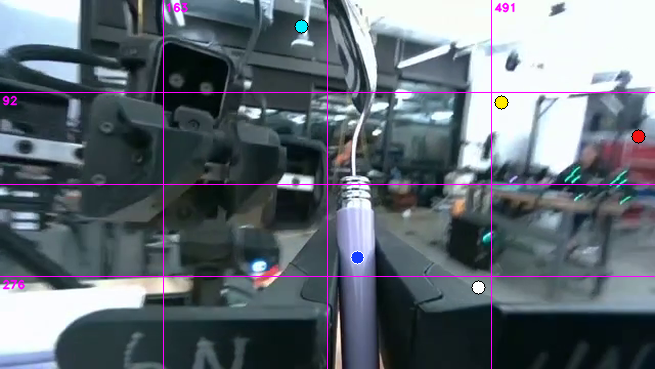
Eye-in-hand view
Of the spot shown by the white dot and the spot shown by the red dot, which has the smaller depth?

spot shown by the white dot

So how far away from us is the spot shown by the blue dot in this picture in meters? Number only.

0.08

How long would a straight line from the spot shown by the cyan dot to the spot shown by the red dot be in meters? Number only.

4.06

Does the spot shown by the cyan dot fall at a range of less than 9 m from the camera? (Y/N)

Y.

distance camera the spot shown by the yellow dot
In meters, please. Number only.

4.42

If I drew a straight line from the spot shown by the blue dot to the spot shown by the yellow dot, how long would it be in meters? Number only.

5.05

